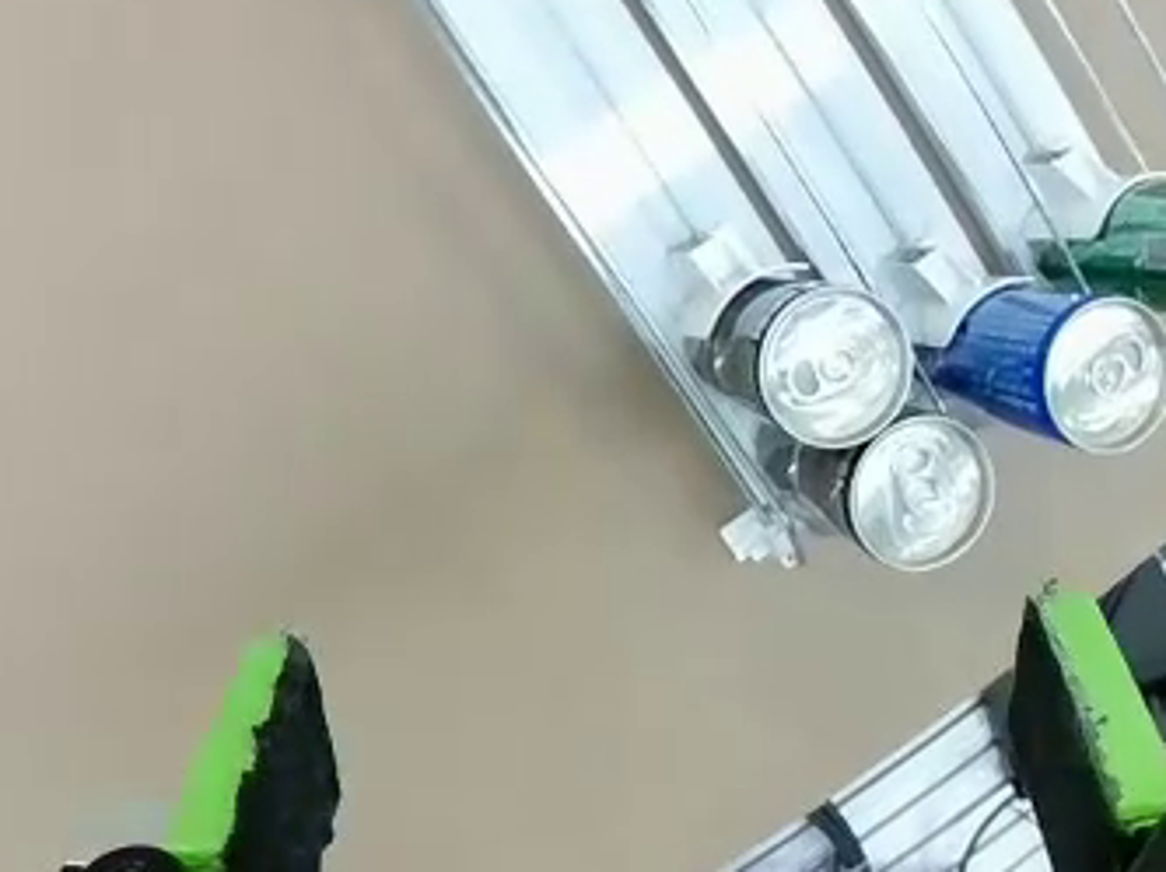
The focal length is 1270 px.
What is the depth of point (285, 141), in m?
0.491
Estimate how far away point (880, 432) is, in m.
0.400
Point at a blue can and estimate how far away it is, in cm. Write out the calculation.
Position in the image: (1076, 369)
Edge pixels: (1029, 428), (1073, 295)
Apparent size = √((1073 − 1029)² + (428 − 295)²) = 140 px
Physical size ≈ 4.6 cm
Distance = focal length × physical size ÷ apparent size = 1270 × 4.6 ÷ 140 = 41.7 cm
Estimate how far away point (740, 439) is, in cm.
51.3
